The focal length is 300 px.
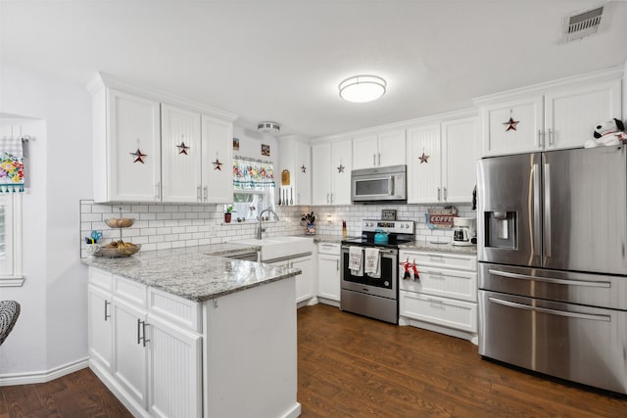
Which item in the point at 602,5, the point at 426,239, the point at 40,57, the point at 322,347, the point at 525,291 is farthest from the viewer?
the point at 426,239

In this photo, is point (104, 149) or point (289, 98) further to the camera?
point (289, 98)

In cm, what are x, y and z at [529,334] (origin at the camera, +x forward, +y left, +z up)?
(239, -174, -101)

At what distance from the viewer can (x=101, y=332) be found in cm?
227

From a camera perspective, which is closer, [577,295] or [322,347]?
[577,295]

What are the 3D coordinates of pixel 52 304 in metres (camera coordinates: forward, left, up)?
(2.34, 2.06, -0.76)

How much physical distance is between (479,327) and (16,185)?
396 centimetres

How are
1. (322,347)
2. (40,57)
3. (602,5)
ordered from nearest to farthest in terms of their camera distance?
1. (602,5)
2. (40,57)
3. (322,347)

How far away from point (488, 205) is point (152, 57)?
2857 millimetres

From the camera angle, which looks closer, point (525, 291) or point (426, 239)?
point (525, 291)

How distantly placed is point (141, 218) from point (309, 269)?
6.67ft

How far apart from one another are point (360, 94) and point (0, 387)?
11.6 ft

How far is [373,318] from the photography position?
3.53 m

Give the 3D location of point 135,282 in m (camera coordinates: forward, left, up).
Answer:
(1.85, 1.11, -0.46)

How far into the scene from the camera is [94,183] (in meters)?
2.53

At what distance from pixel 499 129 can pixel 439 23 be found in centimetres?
146

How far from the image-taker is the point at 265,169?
13.7 ft

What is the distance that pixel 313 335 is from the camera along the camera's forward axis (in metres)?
3.08

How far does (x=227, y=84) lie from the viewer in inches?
98.7

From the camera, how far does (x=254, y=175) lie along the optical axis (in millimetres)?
4031

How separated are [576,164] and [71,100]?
399 cm

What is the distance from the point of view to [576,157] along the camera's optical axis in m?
2.22

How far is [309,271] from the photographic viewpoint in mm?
3904
